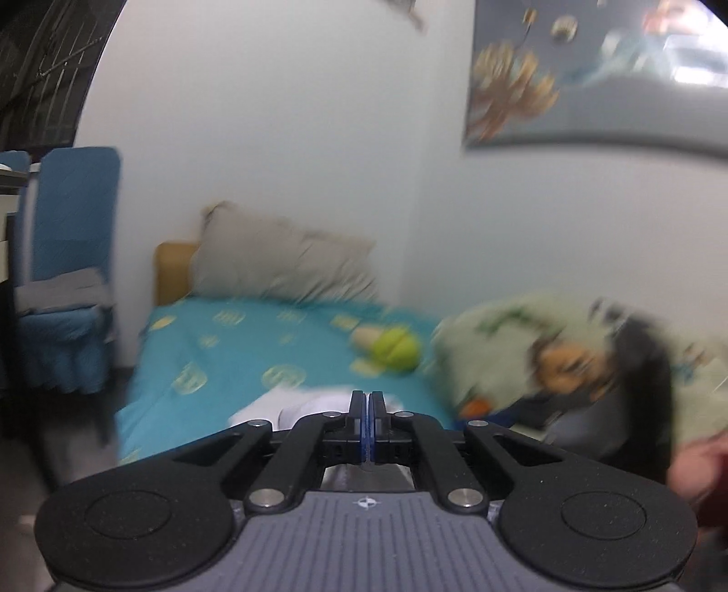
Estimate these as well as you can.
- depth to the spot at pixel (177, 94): 35.9 in
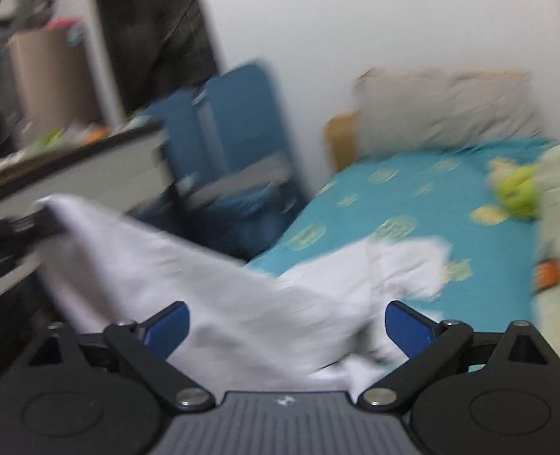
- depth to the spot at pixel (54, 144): 32.9 in
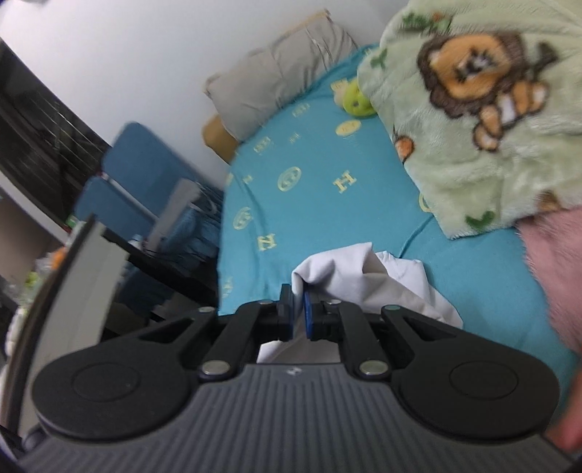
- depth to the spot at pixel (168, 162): 51.1 in
